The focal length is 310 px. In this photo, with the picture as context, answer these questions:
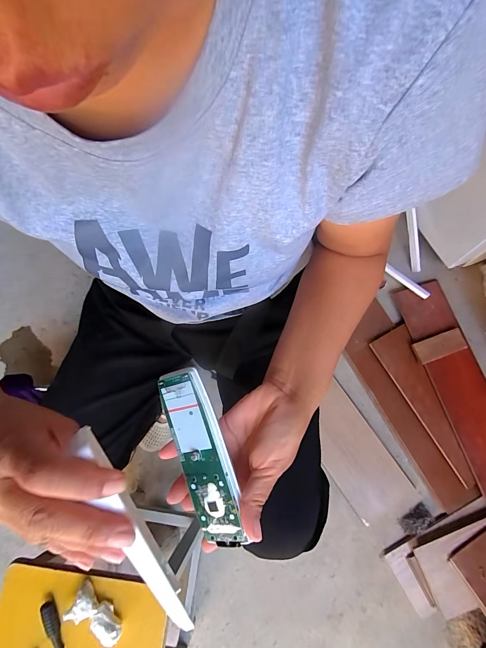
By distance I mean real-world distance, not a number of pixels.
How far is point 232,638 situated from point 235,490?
0.80 m

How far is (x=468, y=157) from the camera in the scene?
21.0cm

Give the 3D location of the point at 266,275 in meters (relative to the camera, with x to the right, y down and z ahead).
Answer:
(0.023, -0.044, 0.296)

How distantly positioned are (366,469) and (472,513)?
0.28 meters

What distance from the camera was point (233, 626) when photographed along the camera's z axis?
0.71 metres

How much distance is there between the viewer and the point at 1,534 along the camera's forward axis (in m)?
0.82

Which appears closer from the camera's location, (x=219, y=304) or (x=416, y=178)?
(x=416, y=178)

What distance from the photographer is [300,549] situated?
38.0cm

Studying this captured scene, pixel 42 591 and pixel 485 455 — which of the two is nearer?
pixel 42 591

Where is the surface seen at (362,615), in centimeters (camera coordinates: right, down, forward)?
(30.5, 74.8, 71.5)

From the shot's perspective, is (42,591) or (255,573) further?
(255,573)

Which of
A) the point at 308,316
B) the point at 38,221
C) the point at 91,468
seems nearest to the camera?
the point at 91,468

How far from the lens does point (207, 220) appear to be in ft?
0.77

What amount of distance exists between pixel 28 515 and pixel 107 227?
20.0 centimetres

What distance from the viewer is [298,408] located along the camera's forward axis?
269 millimetres

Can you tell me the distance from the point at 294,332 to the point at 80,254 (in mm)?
207

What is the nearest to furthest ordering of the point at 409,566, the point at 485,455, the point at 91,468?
the point at 91,468
the point at 409,566
the point at 485,455

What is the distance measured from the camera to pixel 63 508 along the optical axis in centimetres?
17.1

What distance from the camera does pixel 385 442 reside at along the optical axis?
32.20 inches

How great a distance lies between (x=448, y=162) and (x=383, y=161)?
0.179 feet

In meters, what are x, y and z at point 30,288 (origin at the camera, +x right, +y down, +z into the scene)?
(-0.664, -0.103, 0.999)

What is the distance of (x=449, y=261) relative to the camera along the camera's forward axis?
846 millimetres

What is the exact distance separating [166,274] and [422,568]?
94.7cm
